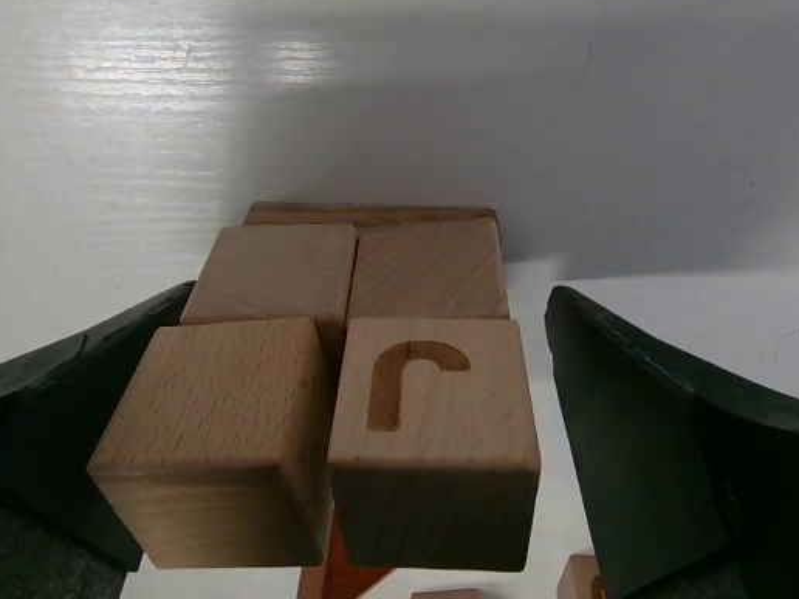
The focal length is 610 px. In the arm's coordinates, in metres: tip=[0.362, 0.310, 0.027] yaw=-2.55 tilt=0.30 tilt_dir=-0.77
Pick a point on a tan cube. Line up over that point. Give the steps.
Tan cube: at (206, 463)
Spot straight below the gripper: (375, 300)
Error right in the image ≈ -0.017 m
Error up in the image ≈ 0.023 m (measured parallel to the ground, though from here the point appears below the landing spot)
Image right, in the arm's axes = (cos(yaw), sin(yaw)) = (cos(-2.55), sin(-2.55)) = (-0.830, -0.558)
Image up, in the arm's axes = (-sin(yaw), cos(yaw)) = (0.558, -0.830)
Move = error right · image right + error up · image up = -0.017 · (-0.830, -0.558) + 0.023 · (0.558, -0.830) = (0.027, -0.010) m
New position = tip + move = (0.362, 0.310) + (0.027, -0.010) = (0.389, 0.300) m
Distance to move = √(0.027² + (-0.010)²) = 0.029 m
Lined up before the move (within 0.02 m)? 0.029 ≥ 0.02, so no
